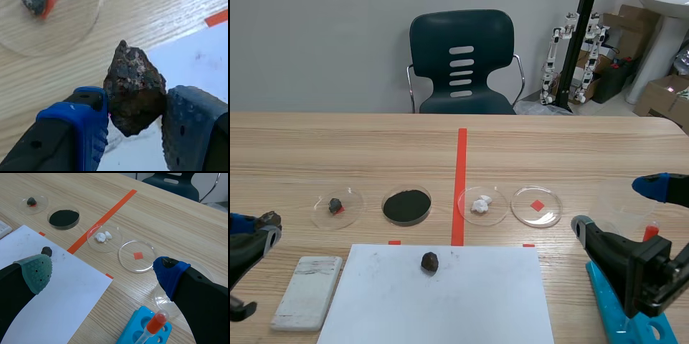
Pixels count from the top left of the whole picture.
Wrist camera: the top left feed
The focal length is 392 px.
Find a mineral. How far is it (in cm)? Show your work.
Location: (136, 89)
Opposite edges: (108, 104), (154, 68)
Span in pixels = √((154 - 108)² + (104 - 68)²) = 58 px
Real span ≈ 2.1 cm
Distance = focal length × real span / span in pixels = 392 × 2.1 / 58 = 14.2 cm
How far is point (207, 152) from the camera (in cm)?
11.5
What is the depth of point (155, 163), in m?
0.243
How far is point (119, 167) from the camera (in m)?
0.245
